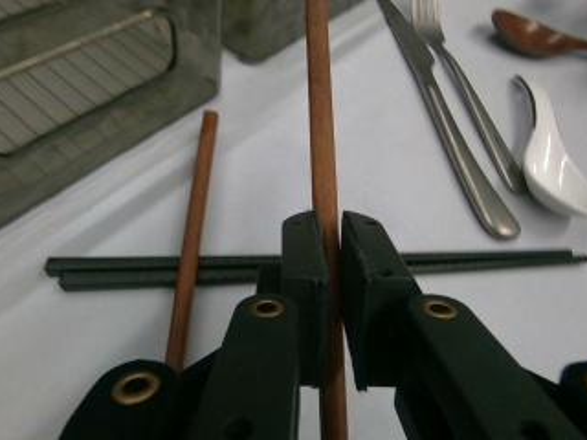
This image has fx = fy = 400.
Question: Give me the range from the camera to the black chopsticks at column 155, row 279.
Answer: Approximately 15.8 cm

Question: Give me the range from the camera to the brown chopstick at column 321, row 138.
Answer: Approximately 10.5 cm

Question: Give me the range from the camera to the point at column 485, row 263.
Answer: Approximately 19.1 cm

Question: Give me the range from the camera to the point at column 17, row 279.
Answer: Approximately 15.2 cm

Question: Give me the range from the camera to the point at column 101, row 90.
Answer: Approximately 20.7 cm

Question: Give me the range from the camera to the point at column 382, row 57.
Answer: Approximately 26.8 cm

